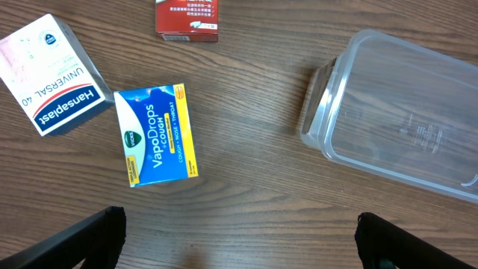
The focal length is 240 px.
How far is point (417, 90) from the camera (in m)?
0.346
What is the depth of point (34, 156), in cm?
29.4
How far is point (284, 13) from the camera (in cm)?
31.9
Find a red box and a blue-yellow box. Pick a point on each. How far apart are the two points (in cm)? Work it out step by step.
Red box: pixel (187, 17), depth: about 27.5 cm
Blue-yellow box: pixel (151, 107), depth: about 27.9 cm
Offset in the image plane: about 11.0 cm
Depth offset = 27.9 - 27.5 = 0.4 cm
Straight-line distance = sqrt(offset in the image plane^2 + depth offset^2) = sqrt(11.0^2 + 0.4^2) = 11.0 cm
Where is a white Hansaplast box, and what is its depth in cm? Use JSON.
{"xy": [50, 75], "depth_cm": 25.8}
